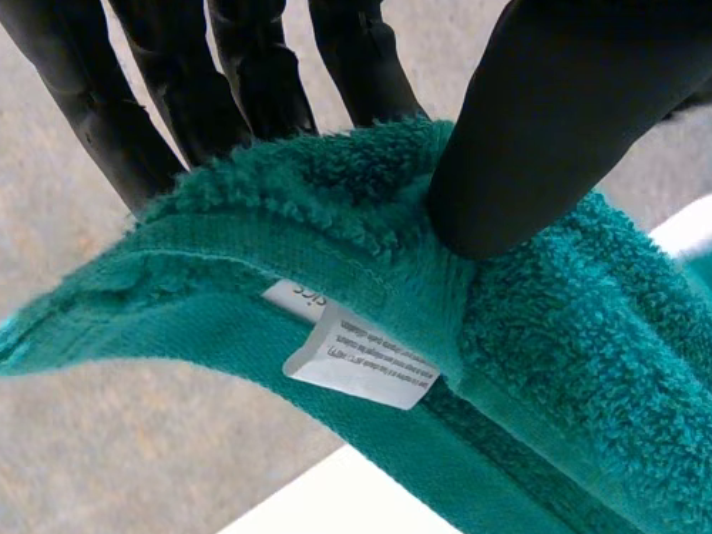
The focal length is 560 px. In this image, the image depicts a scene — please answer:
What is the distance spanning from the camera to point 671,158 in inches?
37.59

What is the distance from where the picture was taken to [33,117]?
625mm

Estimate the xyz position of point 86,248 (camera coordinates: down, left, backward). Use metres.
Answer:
(-0.022, 0.323, -0.652)

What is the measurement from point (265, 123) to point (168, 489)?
0.676m

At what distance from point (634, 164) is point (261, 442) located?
729mm

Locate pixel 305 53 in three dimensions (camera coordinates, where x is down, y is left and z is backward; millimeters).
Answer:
(-287, 68, -746)

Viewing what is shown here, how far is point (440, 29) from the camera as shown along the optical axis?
2.655 ft

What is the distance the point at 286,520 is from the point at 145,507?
186 millimetres

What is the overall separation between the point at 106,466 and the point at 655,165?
945 millimetres

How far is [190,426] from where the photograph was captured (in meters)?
0.702

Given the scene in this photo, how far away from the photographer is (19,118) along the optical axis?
620 mm

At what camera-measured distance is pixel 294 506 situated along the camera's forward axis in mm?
677

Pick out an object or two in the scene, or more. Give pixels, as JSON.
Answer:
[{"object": "care label", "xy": [362, 362]}]

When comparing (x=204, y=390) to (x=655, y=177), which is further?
(x=655, y=177)

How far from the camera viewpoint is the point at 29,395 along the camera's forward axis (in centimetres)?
64.1

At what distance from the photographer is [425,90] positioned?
2.641 feet

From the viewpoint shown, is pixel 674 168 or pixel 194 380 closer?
pixel 194 380
